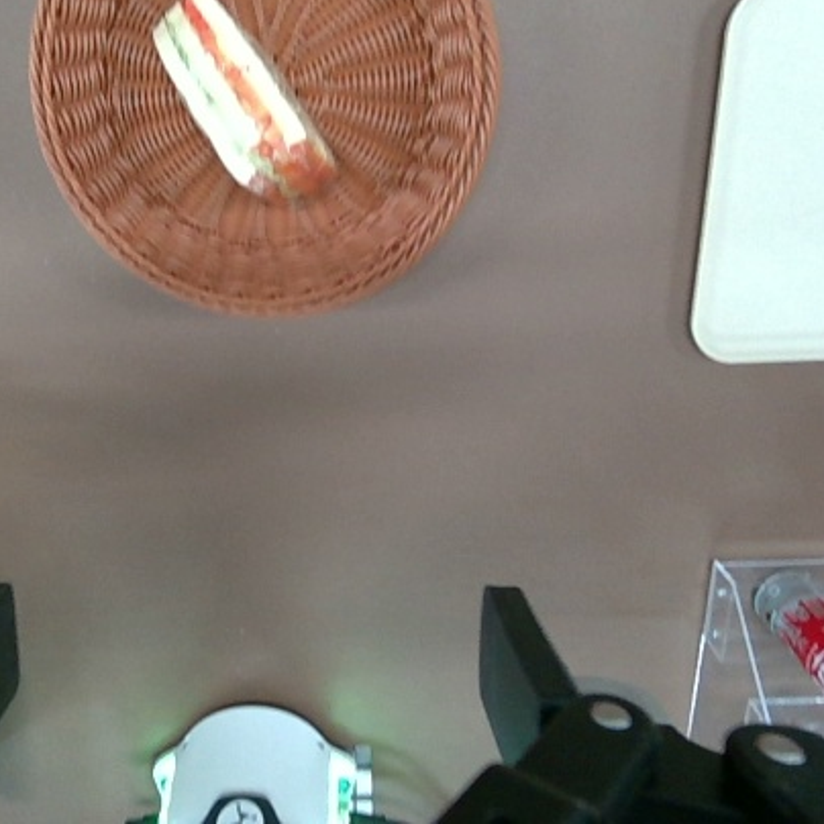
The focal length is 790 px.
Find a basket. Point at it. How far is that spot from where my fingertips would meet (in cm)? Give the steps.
Where the fingertips would meet: pixel (254, 598), depth ≈ 16.3 cm
Basket: pixel (129, 235), depth ≈ 53.6 cm
Ahead = object depth - fingertip depth = 53.6 - 16.3 = 37.3 cm
Right of the fingertips ≈ -11.3 cm
Down from the fingertips ≈ -12.7 cm
Distance = sqrt(ahead^2 + right^2 + down^2) = sqrt(37.3^2 + (-11.3)^2 + (-12.7)^2) = 41.0 cm
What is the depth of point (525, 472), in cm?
63.3
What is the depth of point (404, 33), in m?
0.520
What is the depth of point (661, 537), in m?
0.649
